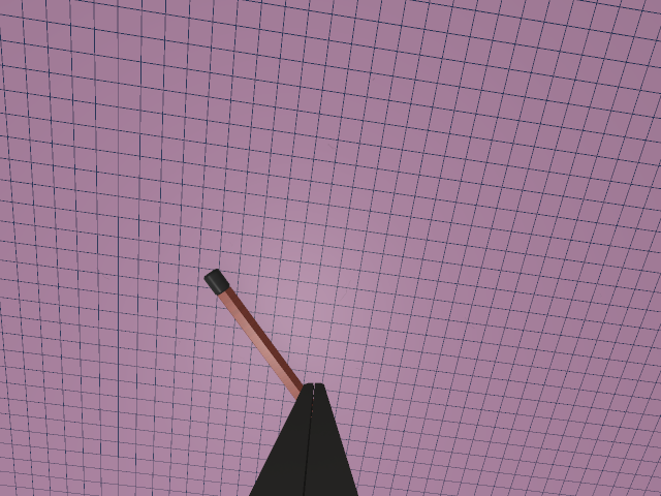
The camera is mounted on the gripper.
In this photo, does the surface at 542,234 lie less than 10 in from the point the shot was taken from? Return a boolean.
true
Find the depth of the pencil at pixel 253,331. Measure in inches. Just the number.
7.2
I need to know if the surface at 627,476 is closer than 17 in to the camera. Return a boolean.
true
